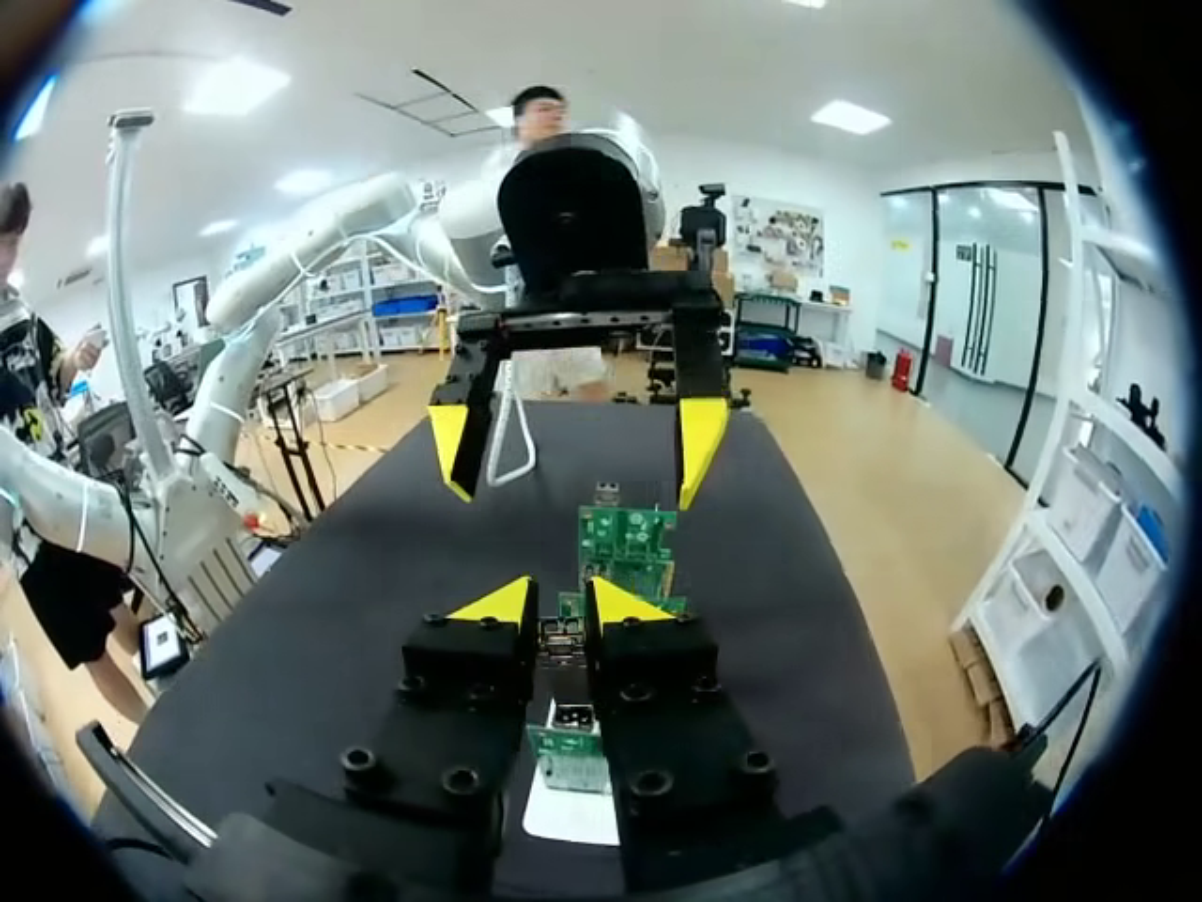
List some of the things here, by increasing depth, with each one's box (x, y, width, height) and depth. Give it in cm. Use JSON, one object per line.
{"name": "green circuit board", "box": [526, 725, 84, 68], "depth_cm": 13.9}
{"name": "green circuit board", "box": [578, 507, 100, 96], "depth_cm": 26.9}
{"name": "white plastic bin", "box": [314, 378, 45, 45], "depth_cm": 277.2}
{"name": "red fire extinguisher", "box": [892, 350, 21, 41], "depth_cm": 314.4}
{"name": "white plastic bin", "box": [357, 365, 32, 37], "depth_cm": 319.7}
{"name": "black trash can", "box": [864, 351, 22, 30], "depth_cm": 349.9}
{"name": "cardboard box", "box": [770, 271, 28, 22], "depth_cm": 374.5}
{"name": "blue storage bin", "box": [372, 295, 66, 21], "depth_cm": 432.6}

